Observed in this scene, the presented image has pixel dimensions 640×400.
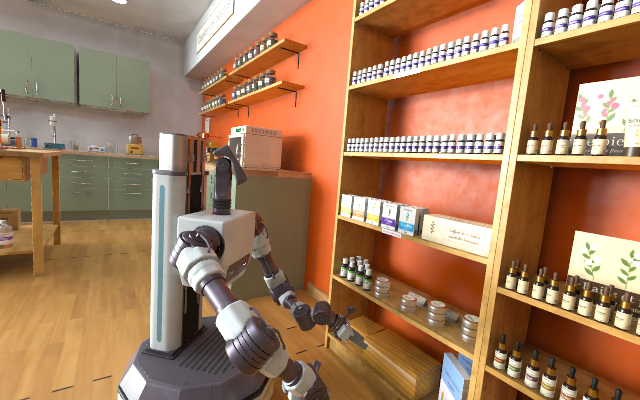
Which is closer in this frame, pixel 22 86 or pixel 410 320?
pixel 410 320

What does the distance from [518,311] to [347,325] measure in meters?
0.607

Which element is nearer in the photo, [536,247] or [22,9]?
[536,247]

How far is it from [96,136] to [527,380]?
536.0 centimetres

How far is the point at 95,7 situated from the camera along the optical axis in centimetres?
385.1

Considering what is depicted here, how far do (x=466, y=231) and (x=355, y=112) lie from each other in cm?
81.2

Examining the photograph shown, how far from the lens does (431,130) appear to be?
1438 millimetres

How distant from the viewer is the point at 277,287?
1391mm

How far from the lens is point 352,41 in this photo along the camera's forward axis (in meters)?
1.465

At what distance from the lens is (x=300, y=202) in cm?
227.7

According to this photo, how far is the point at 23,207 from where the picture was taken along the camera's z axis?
362.4 cm

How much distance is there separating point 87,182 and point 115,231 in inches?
34.19

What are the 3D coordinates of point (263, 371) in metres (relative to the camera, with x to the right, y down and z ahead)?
(-0.133, 0.402, 0.716)

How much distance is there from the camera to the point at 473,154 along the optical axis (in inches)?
38.46

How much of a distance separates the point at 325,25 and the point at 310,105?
0.550m

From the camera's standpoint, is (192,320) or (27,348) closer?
(192,320)

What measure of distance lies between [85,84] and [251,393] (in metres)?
4.602

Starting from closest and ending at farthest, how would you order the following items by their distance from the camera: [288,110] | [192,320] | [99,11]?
1. [192,320]
2. [288,110]
3. [99,11]

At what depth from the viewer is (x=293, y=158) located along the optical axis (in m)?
2.536

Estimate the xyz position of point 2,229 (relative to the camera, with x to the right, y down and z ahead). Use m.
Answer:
(-2.276, 0.211, 2.189)

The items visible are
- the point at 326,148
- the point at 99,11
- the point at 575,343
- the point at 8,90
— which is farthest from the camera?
the point at 99,11

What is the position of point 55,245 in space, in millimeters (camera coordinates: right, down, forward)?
(-2572, 442, 2969)

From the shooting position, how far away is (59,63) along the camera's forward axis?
3809mm
